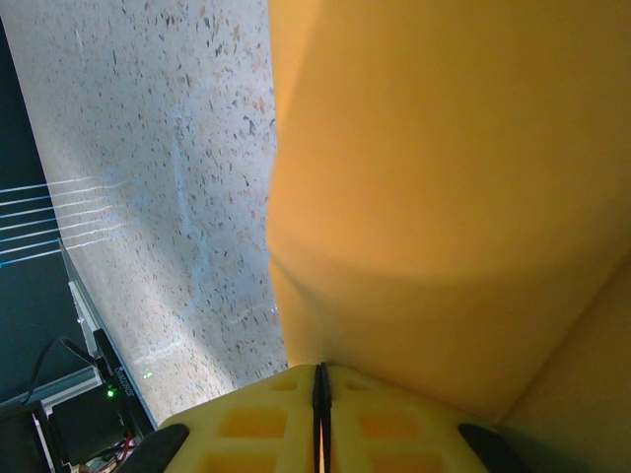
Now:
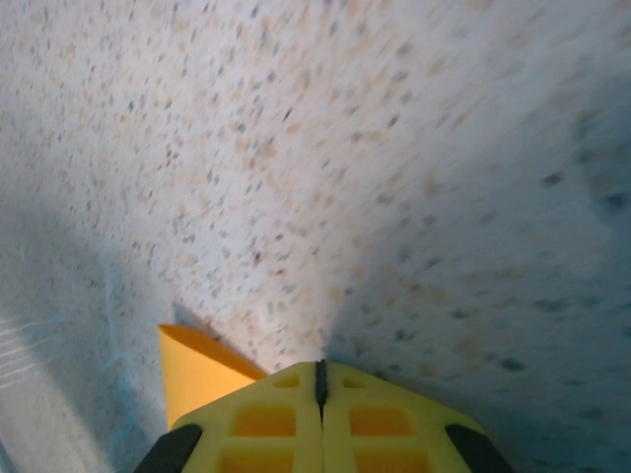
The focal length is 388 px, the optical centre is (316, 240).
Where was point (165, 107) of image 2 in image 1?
out of view
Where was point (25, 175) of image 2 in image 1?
out of view
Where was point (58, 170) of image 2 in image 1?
out of view
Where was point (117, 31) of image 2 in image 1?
out of view
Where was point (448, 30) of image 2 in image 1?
out of view
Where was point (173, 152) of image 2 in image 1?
out of view
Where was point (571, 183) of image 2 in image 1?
out of view
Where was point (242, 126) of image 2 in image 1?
out of view
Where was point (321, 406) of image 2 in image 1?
on the gripper
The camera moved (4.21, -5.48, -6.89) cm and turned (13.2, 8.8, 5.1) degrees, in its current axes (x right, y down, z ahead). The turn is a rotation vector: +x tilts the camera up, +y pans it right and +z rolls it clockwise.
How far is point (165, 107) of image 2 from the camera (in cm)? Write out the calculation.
Same point in image 1: out of view, so can't triangulate
Depth by eye ≈ 12.1 cm
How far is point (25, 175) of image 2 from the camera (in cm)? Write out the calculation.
Same point in image 1: out of view, so can't triangulate
Depth by eye ≈ 22.8 cm
